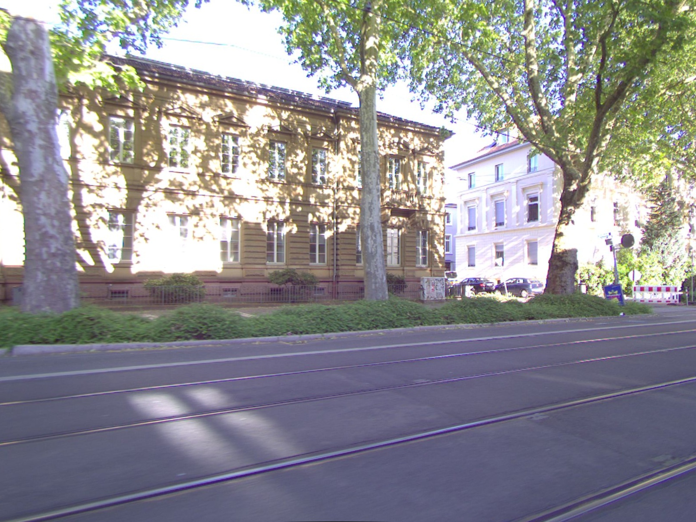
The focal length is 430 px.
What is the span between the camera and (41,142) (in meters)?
8.61

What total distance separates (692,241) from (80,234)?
56537 millimetres

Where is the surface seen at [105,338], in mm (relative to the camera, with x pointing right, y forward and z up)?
(-5017, 8749, -1540)

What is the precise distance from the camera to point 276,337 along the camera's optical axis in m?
10.3

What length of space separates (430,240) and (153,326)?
20714mm

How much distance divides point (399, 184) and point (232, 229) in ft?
34.4

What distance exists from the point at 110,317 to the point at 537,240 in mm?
33800

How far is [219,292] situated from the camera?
2134 cm

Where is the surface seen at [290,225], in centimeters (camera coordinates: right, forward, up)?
(-312, 2325, 187)

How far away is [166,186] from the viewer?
65.8 ft

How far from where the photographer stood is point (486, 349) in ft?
28.1

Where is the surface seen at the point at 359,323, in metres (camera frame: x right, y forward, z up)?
(0.30, 11.84, -1.67)

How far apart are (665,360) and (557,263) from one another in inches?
432

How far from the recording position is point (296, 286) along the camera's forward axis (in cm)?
2326

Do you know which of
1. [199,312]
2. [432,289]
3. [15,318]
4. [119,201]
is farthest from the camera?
[432,289]

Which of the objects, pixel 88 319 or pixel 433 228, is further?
pixel 433 228

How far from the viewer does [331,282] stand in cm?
2410

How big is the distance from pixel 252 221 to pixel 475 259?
2666 cm

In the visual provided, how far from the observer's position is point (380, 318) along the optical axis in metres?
12.2

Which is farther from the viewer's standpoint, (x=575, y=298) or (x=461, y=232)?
(x=461, y=232)

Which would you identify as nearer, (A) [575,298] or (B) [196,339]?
(B) [196,339]

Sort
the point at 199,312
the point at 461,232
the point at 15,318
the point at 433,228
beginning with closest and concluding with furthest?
the point at 15,318, the point at 199,312, the point at 433,228, the point at 461,232

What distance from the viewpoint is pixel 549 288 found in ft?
58.9
